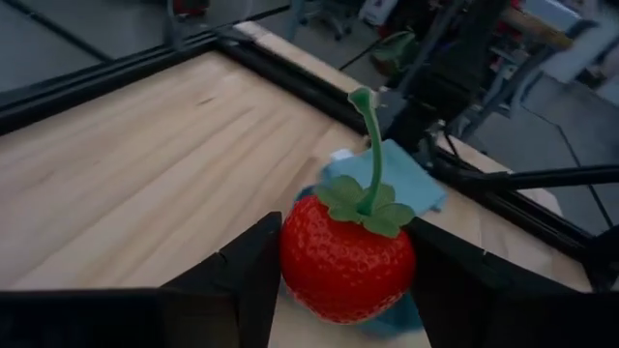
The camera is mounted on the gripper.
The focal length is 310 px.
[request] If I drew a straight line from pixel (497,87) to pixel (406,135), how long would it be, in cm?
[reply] I get 211.6 cm.
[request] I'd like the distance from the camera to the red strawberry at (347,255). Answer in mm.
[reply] Looks like 84 mm.
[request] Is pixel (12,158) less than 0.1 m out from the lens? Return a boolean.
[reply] false
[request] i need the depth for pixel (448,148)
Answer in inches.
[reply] About 24.5 in from the camera.
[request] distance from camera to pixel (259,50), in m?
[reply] The depth is 0.579 m.
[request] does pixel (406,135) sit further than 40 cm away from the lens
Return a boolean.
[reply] true
